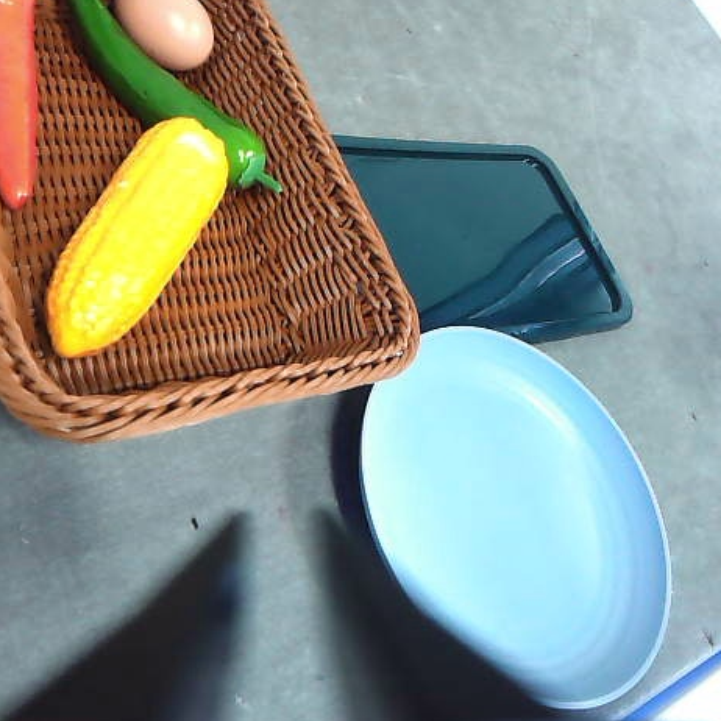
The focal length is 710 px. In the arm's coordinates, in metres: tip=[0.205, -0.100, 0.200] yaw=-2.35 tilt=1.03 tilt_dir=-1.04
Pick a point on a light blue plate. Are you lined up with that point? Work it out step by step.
Light blue plate: at (515, 520)
Spot straight below the gripper: (87, 703)
Offset right in the picture ≈ 0.221 m
Offset up in the picture ≈ 0.107 m
Picture right, in the arm's axes = (cos(yaw), sin(yaw)) = (cos(-2.35), sin(-2.35)) = (-0.703, -0.711)
Picture up, in the arm's axes = (-sin(yaw), cos(yaw)) = (0.711, -0.703)
Move = offset right × picture right + offset up × picture up = 0.221 × (-0.703, -0.711) + 0.107 × (0.711, -0.703) = (-0.079, -0.232) m
Goal = tip + move = (0.205, -0.100) + (-0.079, -0.232) = (0.126, -0.332) m
Distance to move = √((-0.079)² + (-0.232)²) = 0.245 m
Lined up (within 0.02 m)? 0.245 ≥ 0.02, so no
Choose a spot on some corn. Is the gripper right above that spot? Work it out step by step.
Corn: at (124, 253)
Spot straight below the gripper: (87, 703)
Offset right in the picture ≈ -0.023 m (measured parallel to the ground, though from here the point appears right of the landing spot)
Offset up in the picture ≈ 0.159 m
Picture right, in the arm's axes = (cos(yaw), sin(yaw)) = (cos(-2.35), sin(-2.35)) = (-0.703, -0.711)
Picture up, in the arm's axes = (-sin(yaw), cos(yaw)) = (0.711, -0.703)
Move = offset right × picture right + offset up × picture up = -0.023 × (-0.703, -0.711) + 0.159 × (0.711, -0.703) = (0.129, -0.095) m
Goal = tip + move = (0.205, -0.100) + (0.129, -0.095) = (0.334, -0.195) m
Distance to move = √(0.129² + (-0.095)²) = 0.160 m
Lined up (within 0.02 m)? 0.160 ≥ 0.02, so no
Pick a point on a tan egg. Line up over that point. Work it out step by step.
Tan egg: at (158, 13)
Spot straight below the gripper: (87, 703)
Offset right in the picture ≈ -0.027 m (measured parallel to the ground, though from here the point appears right of the landing spot)
Offset up in the picture ≈ 0.332 m
Picture right, in the arm's axes = (cos(yaw), sin(yaw)) = (cos(-2.35), sin(-2.35)) = (-0.703, -0.711)
Picture up, in the arm's axes = (-sin(yaw), cos(yaw)) = (0.711, -0.703)
Move = offset right × picture right + offset up × picture up = -0.027 × (-0.703, -0.711) + 0.332 × (0.711, -0.703) = (0.255, -0.214) m
Goal = tip + move = (0.205, -0.100) + (0.255, -0.214) = (0.460, -0.314) m
Distance to move = √(0.255² + (-0.214)²) = 0.333 m
Lined up before the move (within 0.02 m)? 0.333 ≥ 0.02, so no
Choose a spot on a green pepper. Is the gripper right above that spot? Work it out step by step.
Green pepper: at (144, 86)
Spot straight below the gripper: (87, 703)
Offset right in the picture ≈ -0.027 m (measured parallel to the ground, though from here the point appears right of the landing spot)
Offset up in the picture ≈ 0.286 m
Picture right, in the arm's axes = (cos(yaw), sin(yaw)) = (cos(-2.35), sin(-2.35)) = (-0.703, -0.711)
Picture up, in the arm's axes = (-sin(yaw), cos(yaw)) = (0.711, -0.703)
Move = offset right × picture right + offset up × picture up = -0.027 × (-0.703, -0.711) + 0.286 × (0.711, -0.703) = (0.222, -0.182) m
Goal = tip + move = (0.205, -0.100) + (0.222, -0.182) = (0.427, -0.282) m
Distance to move = √(0.222² + (-0.182)²) = 0.287 m
Lined up (within 0.02 m)? 0.287 ≥ 0.02, so no
